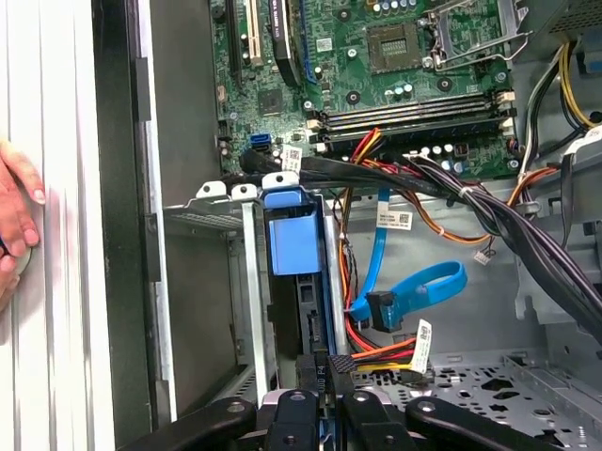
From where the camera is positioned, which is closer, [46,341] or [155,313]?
[155,313]

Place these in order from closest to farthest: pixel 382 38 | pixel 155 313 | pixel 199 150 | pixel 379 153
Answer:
pixel 155 313
pixel 199 150
pixel 379 153
pixel 382 38

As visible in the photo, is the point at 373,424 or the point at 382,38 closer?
the point at 373,424

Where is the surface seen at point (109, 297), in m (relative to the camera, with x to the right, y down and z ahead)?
(-0.085, 0.031, 0.167)

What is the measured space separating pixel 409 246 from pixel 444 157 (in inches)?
3.09

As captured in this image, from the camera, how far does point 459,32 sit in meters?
0.305

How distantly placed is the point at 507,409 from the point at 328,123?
0.775 feet

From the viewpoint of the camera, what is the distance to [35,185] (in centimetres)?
35.9

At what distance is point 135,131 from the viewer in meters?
0.173

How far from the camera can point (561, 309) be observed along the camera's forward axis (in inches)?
9.56

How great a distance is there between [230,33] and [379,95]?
14.2cm

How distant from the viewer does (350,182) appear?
0.248m

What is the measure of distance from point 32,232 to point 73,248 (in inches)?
1.65

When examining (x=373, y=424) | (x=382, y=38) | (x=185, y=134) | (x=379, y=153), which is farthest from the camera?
(x=382, y=38)

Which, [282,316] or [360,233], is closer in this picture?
[282,316]

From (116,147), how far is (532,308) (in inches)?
10.72

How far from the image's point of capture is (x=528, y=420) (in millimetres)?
203

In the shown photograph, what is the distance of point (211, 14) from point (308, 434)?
0.358 m

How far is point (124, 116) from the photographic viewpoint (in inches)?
6.78

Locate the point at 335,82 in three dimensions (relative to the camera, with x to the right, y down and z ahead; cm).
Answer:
(3.1, -12.6, 31.9)

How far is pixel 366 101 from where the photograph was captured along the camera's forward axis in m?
0.314

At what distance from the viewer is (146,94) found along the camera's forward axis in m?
0.177

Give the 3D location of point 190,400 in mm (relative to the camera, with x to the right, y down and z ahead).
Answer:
(-62, 98, 212)
